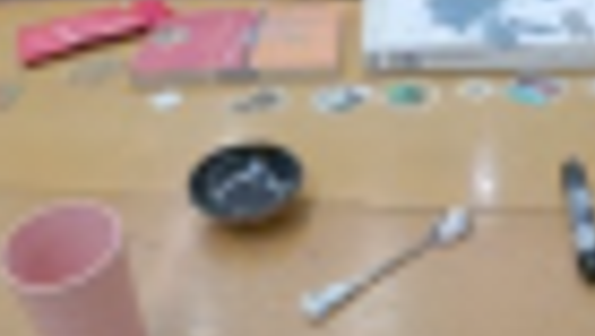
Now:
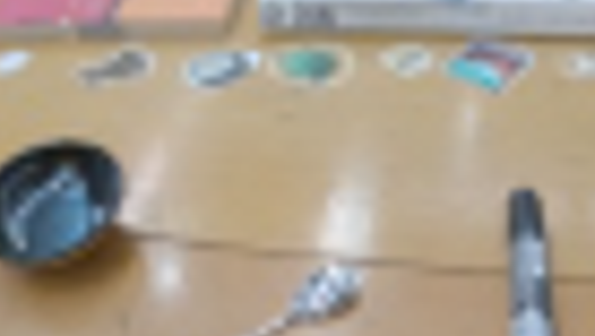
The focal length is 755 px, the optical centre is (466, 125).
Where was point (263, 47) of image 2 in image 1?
[369, 83]
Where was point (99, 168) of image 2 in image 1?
[281, 158]
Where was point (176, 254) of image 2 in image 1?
[340, 212]
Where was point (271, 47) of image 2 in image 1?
[375, 83]
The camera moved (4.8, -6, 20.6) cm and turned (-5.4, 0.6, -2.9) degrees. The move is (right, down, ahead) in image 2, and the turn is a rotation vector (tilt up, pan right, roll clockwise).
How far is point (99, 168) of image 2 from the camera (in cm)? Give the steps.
In image 1: (281, 158)
Lens distortion: too large to triangulate
Depth ≈ 38.6 cm
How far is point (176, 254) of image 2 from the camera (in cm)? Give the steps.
In image 1: (340, 212)
Lens distortion: too large to triangulate
Depth ≈ 37.8 cm
